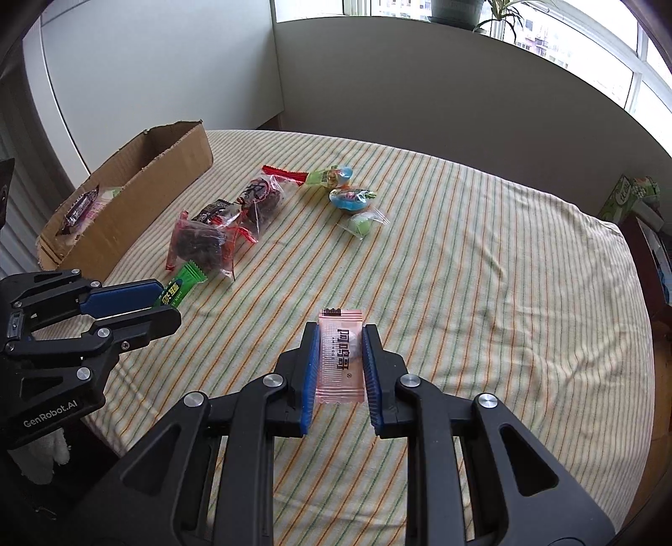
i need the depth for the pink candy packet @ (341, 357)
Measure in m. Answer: 0.116m
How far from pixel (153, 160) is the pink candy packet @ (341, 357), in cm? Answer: 26.5cm
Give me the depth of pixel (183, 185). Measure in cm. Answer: 26.6cm
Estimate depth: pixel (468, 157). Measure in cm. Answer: 62.7cm
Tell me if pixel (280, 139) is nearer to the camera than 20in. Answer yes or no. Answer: Yes
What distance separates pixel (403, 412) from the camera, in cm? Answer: 6.9cm
